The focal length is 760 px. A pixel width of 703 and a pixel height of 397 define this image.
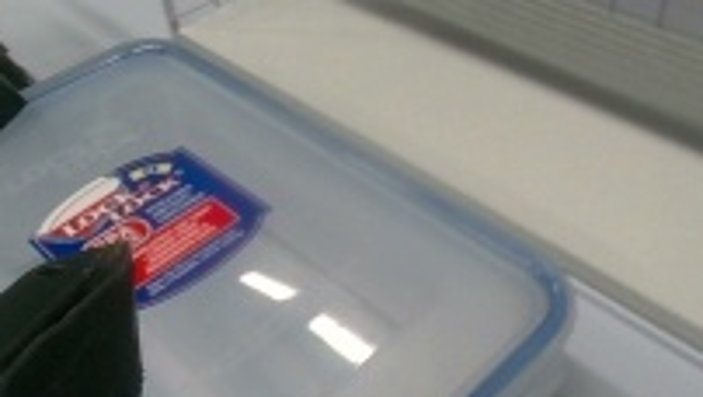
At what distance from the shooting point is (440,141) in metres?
0.312

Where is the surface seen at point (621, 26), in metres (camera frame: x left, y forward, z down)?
(-0.131, 0.370, -0.083)

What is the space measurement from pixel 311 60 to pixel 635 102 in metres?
0.148

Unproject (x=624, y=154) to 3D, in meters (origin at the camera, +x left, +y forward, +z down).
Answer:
(-0.107, 0.296, -0.017)

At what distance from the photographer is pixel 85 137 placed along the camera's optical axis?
23.4 cm

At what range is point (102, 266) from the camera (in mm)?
86

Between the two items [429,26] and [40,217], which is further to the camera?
[429,26]

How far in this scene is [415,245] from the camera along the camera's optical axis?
19.2cm

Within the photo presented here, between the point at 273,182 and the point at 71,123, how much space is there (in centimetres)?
7.4

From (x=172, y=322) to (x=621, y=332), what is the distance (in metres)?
0.151

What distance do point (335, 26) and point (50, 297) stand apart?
0.325 meters

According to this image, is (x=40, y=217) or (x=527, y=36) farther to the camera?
(x=527, y=36)

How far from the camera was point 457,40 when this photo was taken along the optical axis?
370 millimetres

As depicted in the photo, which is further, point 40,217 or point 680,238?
point 680,238

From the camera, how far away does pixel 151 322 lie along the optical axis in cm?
17.6

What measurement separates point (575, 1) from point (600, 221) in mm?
166

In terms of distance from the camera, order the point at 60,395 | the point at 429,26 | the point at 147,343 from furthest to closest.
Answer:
the point at 429,26
the point at 147,343
the point at 60,395

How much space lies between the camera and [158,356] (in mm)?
168

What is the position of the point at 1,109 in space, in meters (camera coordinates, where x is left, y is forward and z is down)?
(0.106, 0.233, -0.027)

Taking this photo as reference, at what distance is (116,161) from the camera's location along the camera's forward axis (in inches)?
8.76

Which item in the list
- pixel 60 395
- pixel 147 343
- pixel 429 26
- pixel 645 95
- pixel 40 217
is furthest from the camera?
pixel 429 26

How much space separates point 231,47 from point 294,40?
3.1cm

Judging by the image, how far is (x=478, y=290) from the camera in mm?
179
